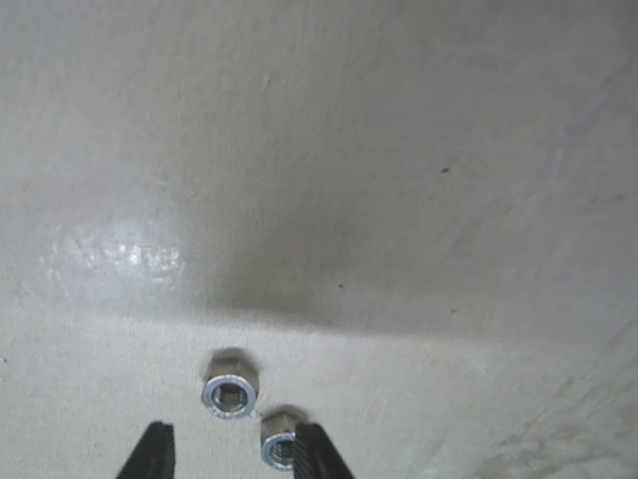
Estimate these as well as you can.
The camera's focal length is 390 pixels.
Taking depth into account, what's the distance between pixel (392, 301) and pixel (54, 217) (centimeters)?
10.3
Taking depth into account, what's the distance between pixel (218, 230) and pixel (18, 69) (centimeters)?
6.5
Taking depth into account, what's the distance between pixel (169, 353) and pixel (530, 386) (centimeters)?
11.7
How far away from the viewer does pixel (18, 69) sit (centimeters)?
8.3
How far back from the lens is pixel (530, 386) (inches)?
5.7
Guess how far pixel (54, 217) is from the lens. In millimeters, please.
98
